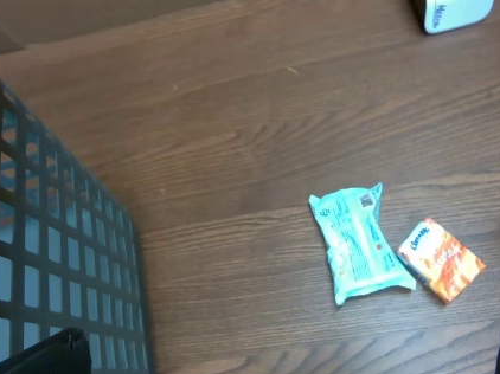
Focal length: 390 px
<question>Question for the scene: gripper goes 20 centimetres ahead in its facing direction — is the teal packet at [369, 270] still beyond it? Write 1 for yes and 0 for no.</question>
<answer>1</answer>
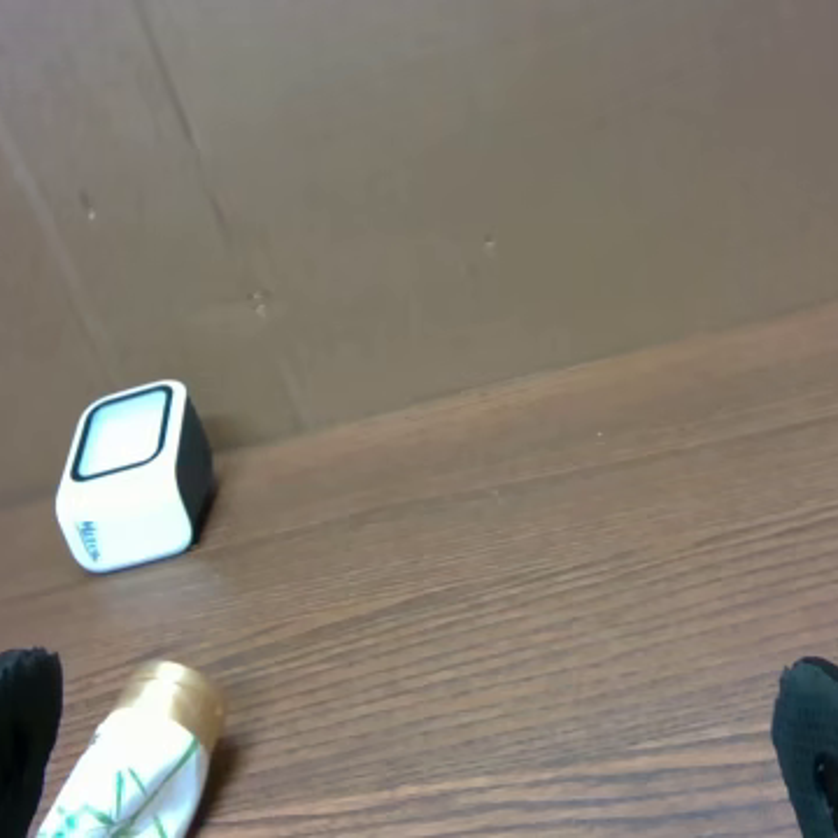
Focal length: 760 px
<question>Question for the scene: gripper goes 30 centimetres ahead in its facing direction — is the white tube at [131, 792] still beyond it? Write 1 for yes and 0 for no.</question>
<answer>0</answer>
